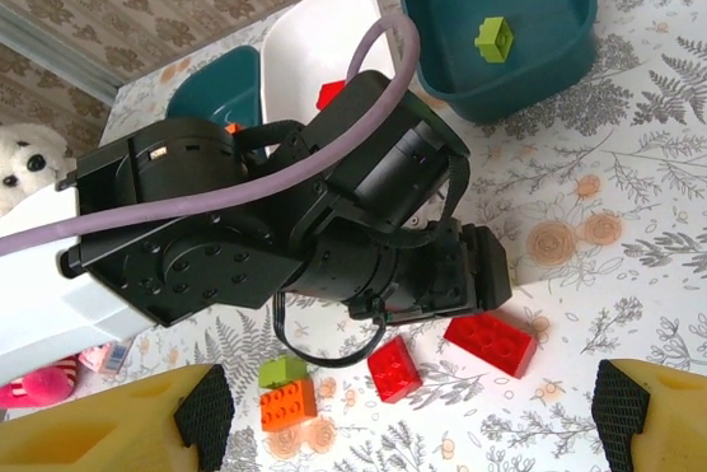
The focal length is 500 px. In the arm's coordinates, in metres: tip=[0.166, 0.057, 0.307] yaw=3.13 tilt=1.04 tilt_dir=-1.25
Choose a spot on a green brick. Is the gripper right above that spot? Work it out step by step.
Green brick: pixel (495, 40)
Where the gripper would land: (632, 442)
Gap right in the picture ≈ -0.039 m
Gap up in the picture ≈ 0.347 m
Picture right, in the arm's axes = (cos(yaw), sin(yaw)) = (cos(3.13), sin(3.13)) = (-1.000, 0.012)
Picture up, in the arm's axes = (-sin(yaw), cos(yaw)) = (-0.012, -1.000)
Move = gap right * picture right + gap up * picture up = -0.039 * (-1.000, 0.012) + 0.347 * (-0.012, -1.000) = (0.035, -0.347) m
New position = tip + move = (0.166, 0.057) + (0.035, -0.347) = (0.201, -0.290) m
Distance to move = sqrt(0.035^2 + (-0.347)^2) = 0.349 m
Lined up (within 0.02 m)? 0.349 >= 0.02, so no
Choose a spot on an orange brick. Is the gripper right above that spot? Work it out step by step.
Orange brick: pixel (289, 406)
Where the gripper would land: (632, 442)
Gap right in the picture ≈ -0.269 m
Gap up in the picture ≈ 0.040 m
Picture right, in the arm's axes = (cos(yaw), sin(yaw)) = (cos(3.13), sin(3.13)) = (-1.000, 0.012)
Picture up, in the arm's axes = (-sin(yaw), cos(yaw)) = (-0.012, -1.000)
Move = gap right * picture right + gap up * picture up = -0.269 * (-1.000, 0.012) + 0.040 * (-0.012, -1.000) = (0.269, -0.043) m
New position = tip + move = (0.166, 0.057) + (0.269, -0.043) = (0.435, 0.014) m
Distance to move = sqrt(0.269^2 + (-0.043)^2) = 0.272 m
Lined up (within 0.02 m)? 0.272 >= 0.02, so no
